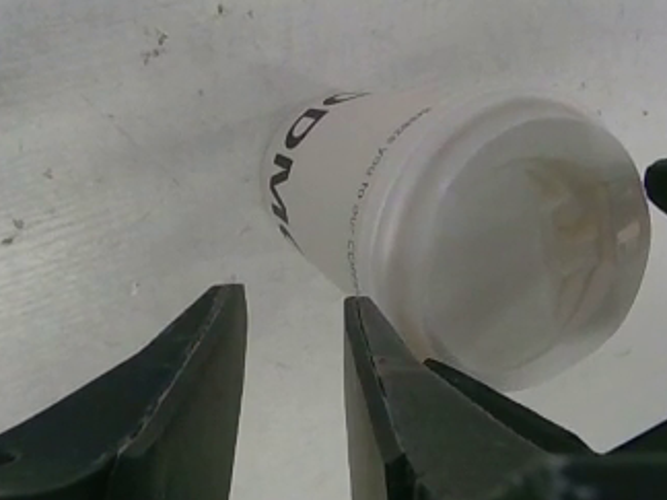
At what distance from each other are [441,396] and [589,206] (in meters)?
0.140

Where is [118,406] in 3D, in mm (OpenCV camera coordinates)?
(-24, 17, 90)

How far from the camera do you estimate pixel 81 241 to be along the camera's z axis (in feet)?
0.919

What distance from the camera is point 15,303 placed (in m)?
0.275

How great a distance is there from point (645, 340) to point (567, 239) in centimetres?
24.5

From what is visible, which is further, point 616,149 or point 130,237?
point 130,237

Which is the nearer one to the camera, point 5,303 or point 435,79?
point 5,303

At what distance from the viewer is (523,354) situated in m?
0.226

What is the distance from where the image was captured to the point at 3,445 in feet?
0.256

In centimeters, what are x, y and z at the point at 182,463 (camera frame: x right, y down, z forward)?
(-1.6, 2.3, 8.8)

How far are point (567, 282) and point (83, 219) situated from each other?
16.1cm

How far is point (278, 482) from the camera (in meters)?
0.350

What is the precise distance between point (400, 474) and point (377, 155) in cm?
15.4

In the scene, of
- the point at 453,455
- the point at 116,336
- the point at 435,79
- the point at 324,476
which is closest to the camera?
the point at 453,455

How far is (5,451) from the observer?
0.075 m

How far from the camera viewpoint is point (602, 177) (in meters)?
0.220

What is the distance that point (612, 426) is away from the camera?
17.58 inches

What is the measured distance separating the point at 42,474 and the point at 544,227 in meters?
0.172

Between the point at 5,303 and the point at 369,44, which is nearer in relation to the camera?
the point at 5,303

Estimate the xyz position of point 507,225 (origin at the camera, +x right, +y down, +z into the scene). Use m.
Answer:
(0.045, -0.007, 0.212)

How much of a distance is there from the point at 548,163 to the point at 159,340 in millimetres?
131

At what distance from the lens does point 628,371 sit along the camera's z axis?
1.441 feet

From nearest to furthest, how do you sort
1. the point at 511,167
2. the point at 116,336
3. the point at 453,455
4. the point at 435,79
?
the point at 453,455 → the point at 511,167 → the point at 116,336 → the point at 435,79
